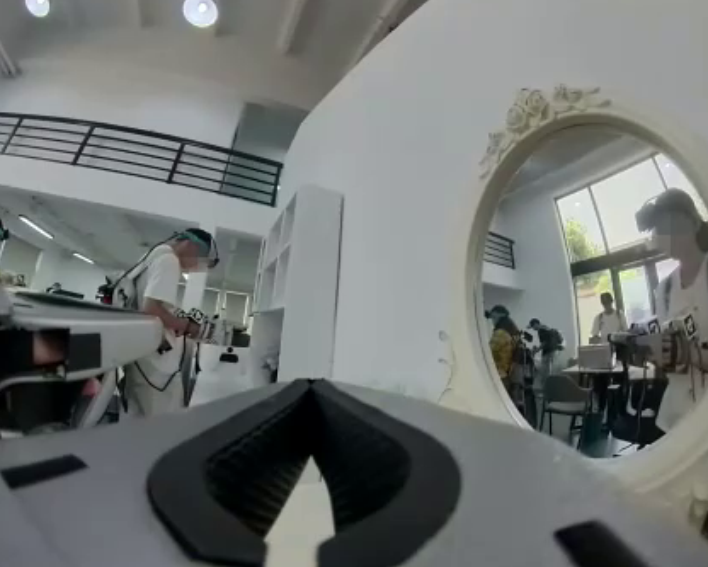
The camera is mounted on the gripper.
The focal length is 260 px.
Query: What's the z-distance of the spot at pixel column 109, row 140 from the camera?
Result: 227.8 cm
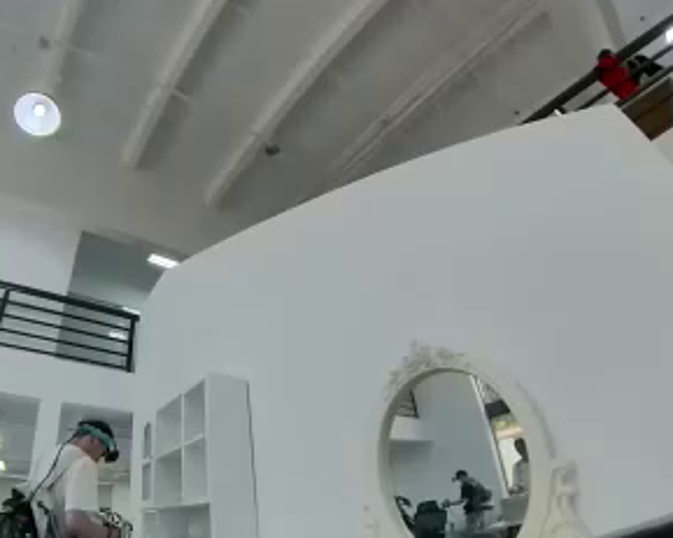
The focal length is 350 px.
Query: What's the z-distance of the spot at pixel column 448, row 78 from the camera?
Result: 462.3 cm
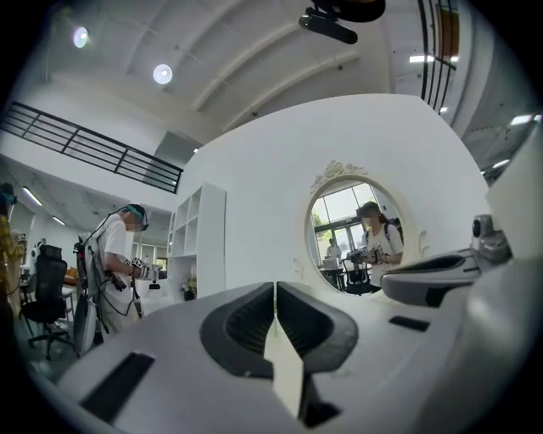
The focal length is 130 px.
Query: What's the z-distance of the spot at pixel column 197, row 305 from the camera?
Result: 6.4 cm
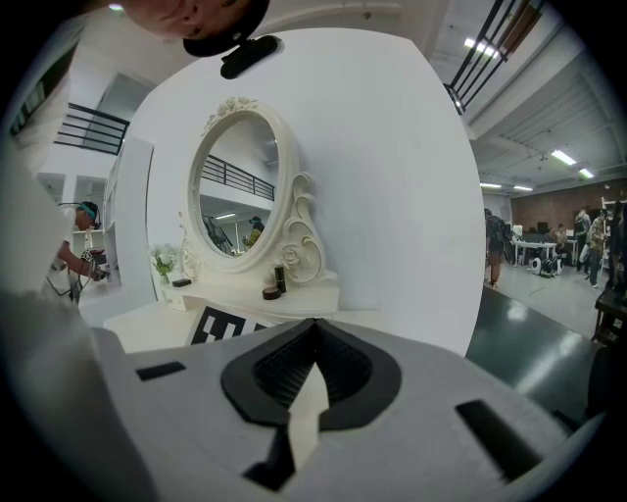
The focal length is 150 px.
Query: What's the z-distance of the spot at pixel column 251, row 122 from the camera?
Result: 45.9 cm
